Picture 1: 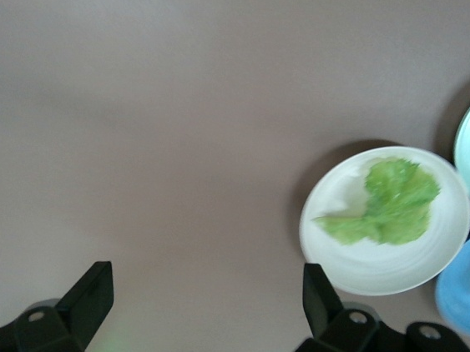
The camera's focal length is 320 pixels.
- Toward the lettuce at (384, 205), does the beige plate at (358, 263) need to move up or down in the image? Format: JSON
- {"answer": "up"}
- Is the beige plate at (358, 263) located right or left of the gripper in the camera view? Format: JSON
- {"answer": "right"}
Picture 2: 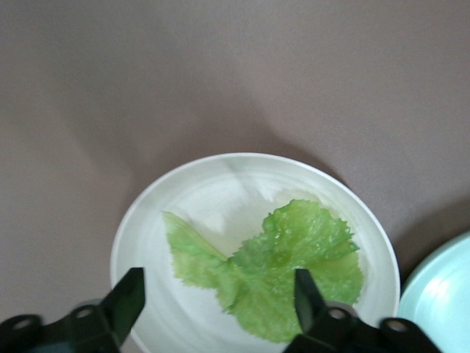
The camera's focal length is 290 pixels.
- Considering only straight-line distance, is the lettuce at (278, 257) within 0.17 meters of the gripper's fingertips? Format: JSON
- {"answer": true}
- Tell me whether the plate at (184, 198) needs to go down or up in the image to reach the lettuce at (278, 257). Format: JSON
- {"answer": "down"}
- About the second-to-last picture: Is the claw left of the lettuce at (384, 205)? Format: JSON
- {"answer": true}
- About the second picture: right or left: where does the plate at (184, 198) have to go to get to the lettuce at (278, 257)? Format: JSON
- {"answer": "right"}
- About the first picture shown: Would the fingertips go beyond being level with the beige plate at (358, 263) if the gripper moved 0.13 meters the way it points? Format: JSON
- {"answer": false}
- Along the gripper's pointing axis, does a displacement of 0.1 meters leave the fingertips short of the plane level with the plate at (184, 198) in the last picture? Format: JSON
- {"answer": false}
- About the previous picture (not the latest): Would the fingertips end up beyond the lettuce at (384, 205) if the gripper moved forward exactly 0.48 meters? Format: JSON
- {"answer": true}
